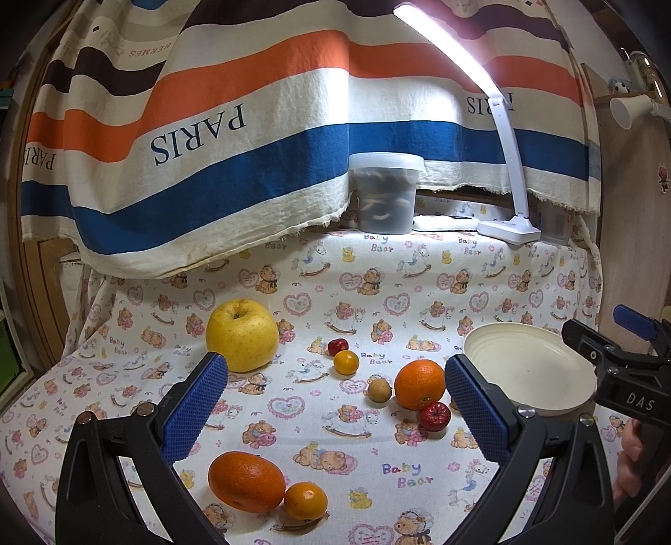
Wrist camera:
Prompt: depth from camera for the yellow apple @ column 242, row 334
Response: 9.8 in

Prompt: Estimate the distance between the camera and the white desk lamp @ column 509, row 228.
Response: 12.5 in

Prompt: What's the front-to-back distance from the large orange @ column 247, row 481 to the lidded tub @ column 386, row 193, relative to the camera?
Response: 8.0 in

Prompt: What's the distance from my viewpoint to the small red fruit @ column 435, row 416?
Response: 7.4 in

